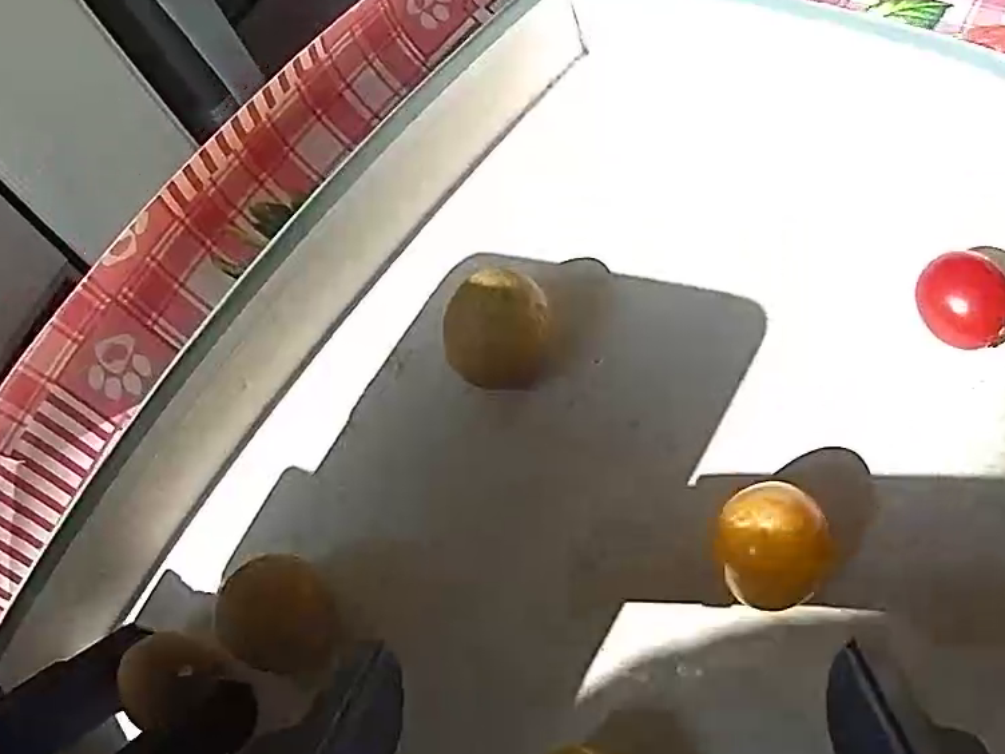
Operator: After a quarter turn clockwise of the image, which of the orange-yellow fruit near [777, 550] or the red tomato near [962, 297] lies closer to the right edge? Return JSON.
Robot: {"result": "the red tomato"}
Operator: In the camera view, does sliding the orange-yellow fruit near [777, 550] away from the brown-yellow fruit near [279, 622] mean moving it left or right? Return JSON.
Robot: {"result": "right"}
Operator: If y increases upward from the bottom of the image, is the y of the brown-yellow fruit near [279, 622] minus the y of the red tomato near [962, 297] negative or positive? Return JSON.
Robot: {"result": "negative"}
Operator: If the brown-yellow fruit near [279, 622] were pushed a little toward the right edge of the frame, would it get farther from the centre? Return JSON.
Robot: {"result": "no"}
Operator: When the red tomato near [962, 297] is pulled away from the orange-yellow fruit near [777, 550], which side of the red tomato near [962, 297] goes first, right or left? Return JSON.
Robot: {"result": "right"}
